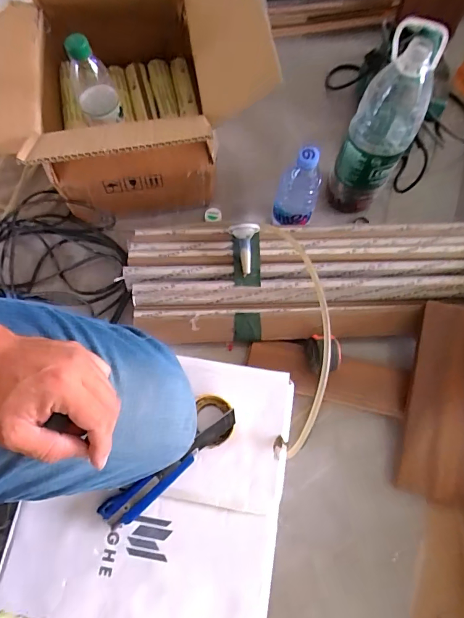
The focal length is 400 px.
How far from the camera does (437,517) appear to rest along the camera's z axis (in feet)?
2.037

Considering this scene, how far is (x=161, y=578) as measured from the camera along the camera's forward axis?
475mm

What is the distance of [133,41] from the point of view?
0.807 meters

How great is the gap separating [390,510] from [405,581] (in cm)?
9.7

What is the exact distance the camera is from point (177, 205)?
770 mm

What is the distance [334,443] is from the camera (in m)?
0.666

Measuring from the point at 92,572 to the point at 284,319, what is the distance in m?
0.438

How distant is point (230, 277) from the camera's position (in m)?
0.665

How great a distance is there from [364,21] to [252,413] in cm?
96.5

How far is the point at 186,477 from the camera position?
50.2 cm

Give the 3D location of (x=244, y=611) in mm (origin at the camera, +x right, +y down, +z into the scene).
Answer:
(14, 350, 463)

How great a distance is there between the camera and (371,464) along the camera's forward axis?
0.658 meters

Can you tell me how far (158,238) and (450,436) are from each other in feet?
1.890

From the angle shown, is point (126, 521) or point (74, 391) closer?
point (74, 391)

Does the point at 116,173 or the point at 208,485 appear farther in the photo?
the point at 116,173

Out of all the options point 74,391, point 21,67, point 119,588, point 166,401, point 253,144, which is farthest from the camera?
point 253,144

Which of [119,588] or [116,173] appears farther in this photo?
[116,173]

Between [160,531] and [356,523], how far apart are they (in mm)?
326

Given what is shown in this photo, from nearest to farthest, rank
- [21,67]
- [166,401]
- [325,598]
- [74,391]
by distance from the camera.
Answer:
[74,391] → [166,401] → [325,598] → [21,67]

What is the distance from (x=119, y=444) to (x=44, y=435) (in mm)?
84

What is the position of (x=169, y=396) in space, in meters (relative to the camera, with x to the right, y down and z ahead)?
(-0.064, 0.089, 0.407)

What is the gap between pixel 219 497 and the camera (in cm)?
49.6

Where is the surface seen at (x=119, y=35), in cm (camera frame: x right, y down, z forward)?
(-22.3, -54.2, 79.3)
